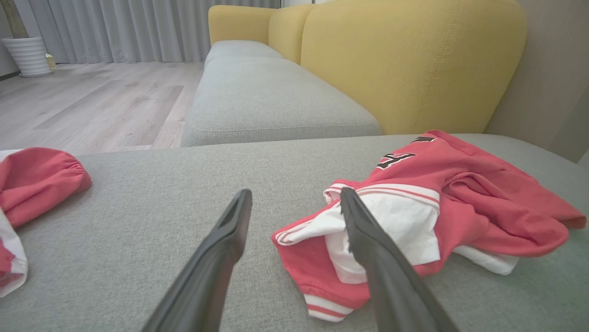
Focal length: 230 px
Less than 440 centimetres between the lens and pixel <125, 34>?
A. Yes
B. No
A
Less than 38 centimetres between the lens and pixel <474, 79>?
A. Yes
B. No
B
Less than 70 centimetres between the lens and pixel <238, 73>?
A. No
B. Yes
A
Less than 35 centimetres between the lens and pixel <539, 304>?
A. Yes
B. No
A
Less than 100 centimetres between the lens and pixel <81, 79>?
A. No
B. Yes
A
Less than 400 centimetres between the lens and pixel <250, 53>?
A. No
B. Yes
B
